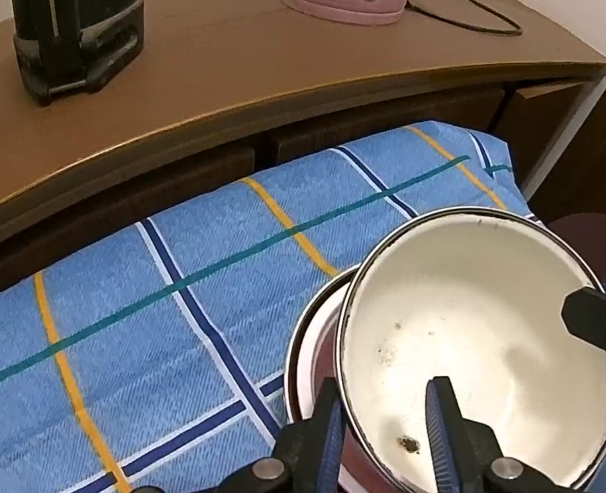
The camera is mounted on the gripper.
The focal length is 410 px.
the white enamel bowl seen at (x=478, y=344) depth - 15cm.
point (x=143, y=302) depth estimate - 22cm.
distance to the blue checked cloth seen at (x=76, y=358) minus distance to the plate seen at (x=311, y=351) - 5cm.
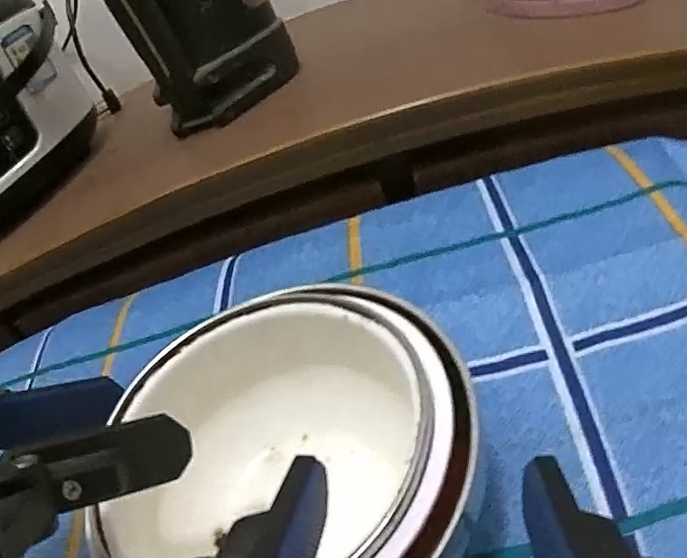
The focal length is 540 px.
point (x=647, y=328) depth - 19cm.
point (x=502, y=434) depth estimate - 19cm.
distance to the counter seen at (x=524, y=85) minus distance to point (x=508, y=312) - 7cm.
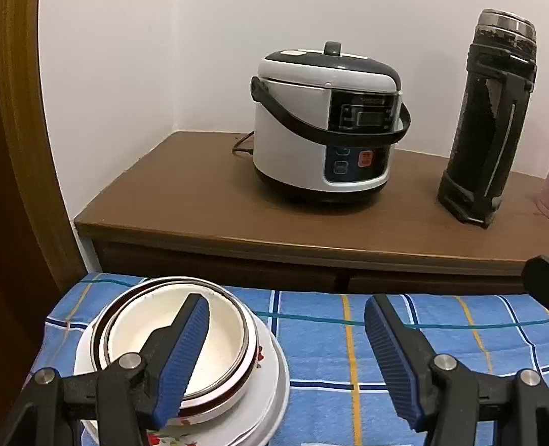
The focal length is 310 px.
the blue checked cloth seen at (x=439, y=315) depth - 33cm.
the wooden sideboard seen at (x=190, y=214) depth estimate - 41cm.
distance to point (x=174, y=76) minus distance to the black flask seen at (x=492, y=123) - 29cm.
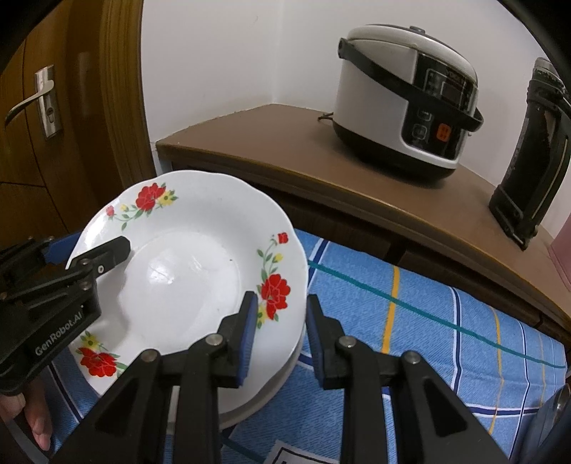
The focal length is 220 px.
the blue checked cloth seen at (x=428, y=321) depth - 15cm.
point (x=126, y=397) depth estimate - 5cm.
